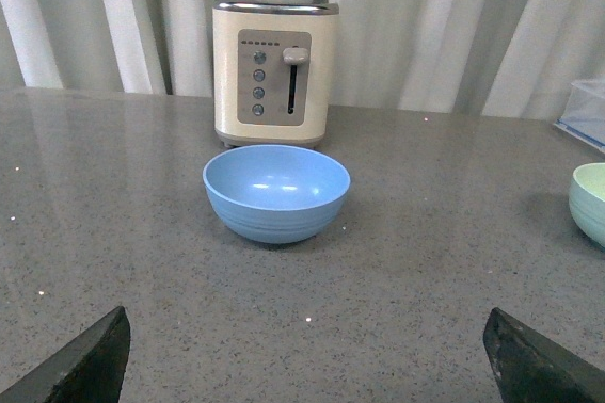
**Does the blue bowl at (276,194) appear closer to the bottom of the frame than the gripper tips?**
no

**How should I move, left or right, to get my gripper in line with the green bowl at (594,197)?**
right

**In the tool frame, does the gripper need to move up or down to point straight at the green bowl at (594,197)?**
down

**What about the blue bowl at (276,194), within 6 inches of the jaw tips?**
no

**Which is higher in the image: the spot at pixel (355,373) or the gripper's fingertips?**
the gripper's fingertips

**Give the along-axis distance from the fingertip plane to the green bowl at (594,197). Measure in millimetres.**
about 275 millimetres

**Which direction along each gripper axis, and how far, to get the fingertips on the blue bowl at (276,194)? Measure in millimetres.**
right 6 millimetres, then down 121 millimetres, then forward 336 millimetres

